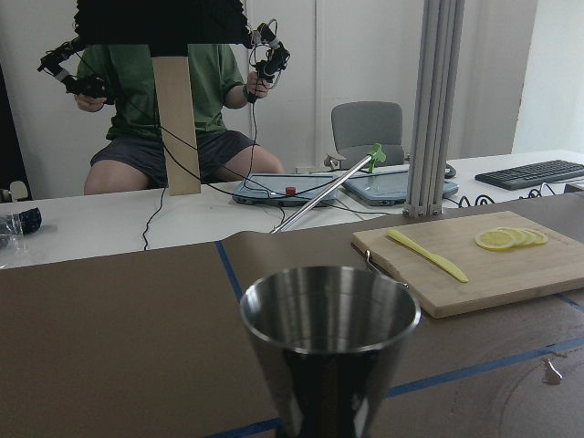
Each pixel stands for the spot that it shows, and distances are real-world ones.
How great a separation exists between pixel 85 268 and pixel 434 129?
61.7 centimetres

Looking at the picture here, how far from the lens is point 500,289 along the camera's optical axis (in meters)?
0.541

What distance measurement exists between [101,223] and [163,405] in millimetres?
810

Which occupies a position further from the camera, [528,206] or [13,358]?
[528,206]

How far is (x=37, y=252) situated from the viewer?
93.1 centimetres

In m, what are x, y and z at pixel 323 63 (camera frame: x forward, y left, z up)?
(2.640, -0.193, 0.983)

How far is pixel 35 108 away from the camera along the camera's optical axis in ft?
7.203

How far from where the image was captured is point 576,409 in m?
0.380

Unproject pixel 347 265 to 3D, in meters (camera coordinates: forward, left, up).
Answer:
(0.641, -0.083, -0.066)

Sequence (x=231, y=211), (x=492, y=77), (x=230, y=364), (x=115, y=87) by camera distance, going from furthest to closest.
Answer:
(x=492, y=77)
(x=115, y=87)
(x=231, y=211)
(x=230, y=364)

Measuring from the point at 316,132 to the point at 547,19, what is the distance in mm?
1409

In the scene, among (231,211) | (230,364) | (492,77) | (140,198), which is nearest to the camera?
(230,364)

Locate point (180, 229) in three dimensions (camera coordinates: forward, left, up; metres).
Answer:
(1.045, 0.276, -0.020)

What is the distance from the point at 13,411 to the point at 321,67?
101.01 inches

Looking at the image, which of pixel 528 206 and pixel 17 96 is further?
pixel 17 96

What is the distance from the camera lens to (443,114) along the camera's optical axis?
0.740 m

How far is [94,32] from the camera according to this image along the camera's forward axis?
108.3 centimetres

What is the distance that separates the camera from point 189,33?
3.752 ft

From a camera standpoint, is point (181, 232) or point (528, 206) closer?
point (528, 206)

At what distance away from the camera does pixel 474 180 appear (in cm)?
141.2

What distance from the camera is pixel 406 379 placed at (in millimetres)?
419

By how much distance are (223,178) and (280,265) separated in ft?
3.335

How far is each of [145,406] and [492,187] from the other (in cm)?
125.1
